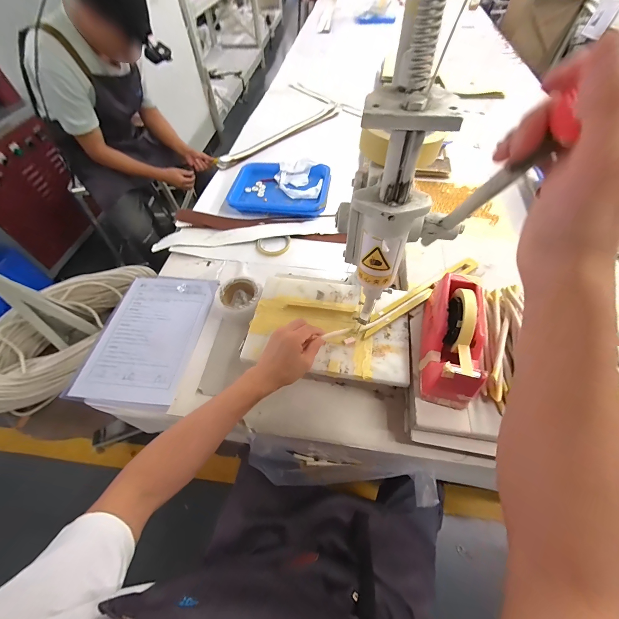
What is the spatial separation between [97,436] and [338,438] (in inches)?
42.47

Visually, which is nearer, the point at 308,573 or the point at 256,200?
the point at 308,573

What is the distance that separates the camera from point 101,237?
1590 millimetres

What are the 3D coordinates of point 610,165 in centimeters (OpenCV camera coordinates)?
(15.2, -7.3, 14.5)

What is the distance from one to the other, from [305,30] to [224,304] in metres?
1.99

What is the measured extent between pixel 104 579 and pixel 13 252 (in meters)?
1.52

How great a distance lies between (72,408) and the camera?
2.843 feet

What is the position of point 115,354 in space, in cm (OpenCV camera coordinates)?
(-39.4, 9.1, 57.8)

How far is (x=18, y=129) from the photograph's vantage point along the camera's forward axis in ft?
3.90

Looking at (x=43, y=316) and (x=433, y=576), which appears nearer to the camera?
(x=433, y=576)

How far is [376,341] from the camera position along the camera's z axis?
516 millimetres

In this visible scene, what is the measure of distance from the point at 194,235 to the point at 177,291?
0.584 feet

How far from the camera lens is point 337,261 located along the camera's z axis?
0.71m

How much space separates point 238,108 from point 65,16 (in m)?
1.75

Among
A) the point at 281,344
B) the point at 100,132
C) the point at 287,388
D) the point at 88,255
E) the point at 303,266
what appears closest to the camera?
the point at 281,344

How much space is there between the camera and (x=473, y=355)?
17.11 inches

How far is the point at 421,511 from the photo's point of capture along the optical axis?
62.2 cm

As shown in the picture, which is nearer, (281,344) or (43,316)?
(281,344)

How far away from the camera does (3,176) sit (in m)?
1.15

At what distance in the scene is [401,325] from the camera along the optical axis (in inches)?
21.03

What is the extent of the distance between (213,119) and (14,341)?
1.92 metres

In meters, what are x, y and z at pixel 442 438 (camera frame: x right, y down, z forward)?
(0.207, 0.201, 0.444)

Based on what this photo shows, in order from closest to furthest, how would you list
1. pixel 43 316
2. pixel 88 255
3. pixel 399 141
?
pixel 399 141, pixel 43 316, pixel 88 255
